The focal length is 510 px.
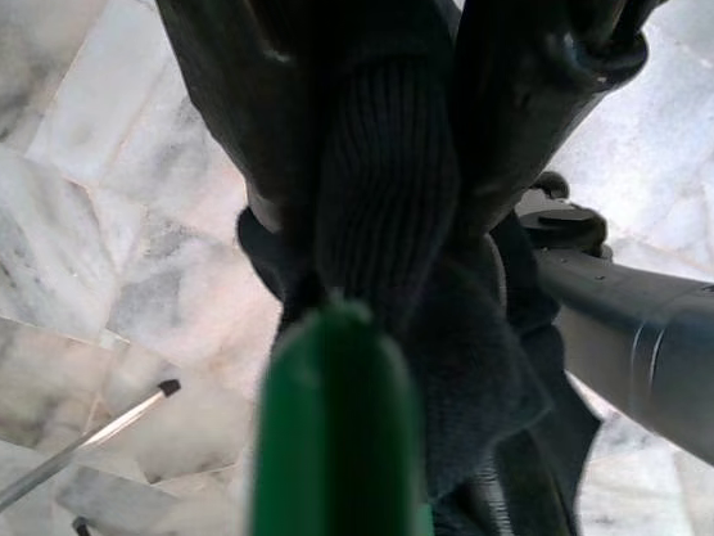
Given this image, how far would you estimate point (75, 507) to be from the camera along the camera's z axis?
102.8cm

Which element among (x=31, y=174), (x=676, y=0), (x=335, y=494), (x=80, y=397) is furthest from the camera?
(x=80, y=397)

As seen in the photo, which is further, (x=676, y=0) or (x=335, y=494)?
(x=676, y=0)

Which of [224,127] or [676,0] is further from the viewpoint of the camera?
[676,0]

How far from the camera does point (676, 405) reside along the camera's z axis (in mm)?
238

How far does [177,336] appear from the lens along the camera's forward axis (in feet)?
2.882

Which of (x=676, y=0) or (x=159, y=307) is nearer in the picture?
(x=676, y=0)

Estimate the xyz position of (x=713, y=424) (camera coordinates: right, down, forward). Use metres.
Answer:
(0.154, 0.068, 0.223)

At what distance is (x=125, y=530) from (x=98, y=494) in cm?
10.7

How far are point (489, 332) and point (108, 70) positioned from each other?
811 mm

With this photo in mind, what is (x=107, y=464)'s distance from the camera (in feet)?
3.232

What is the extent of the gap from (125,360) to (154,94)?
0.460 m

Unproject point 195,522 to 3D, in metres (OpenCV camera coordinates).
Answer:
(-0.334, 0.527, 1.044)

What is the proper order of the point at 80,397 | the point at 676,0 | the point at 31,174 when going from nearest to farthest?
the point at 676,0
the point at 31,174
the point at 80,397

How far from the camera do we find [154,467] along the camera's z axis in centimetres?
98.8

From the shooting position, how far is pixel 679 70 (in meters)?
0.688

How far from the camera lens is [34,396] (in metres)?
0.930

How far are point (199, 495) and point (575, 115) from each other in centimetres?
111.8

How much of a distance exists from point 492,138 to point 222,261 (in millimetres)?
795

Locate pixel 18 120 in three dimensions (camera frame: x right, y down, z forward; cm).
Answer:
(-50.6, -22.1, 75.5)

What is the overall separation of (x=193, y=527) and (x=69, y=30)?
940 mm

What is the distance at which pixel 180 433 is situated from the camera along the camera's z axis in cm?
95.7

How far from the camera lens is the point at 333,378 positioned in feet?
0.213
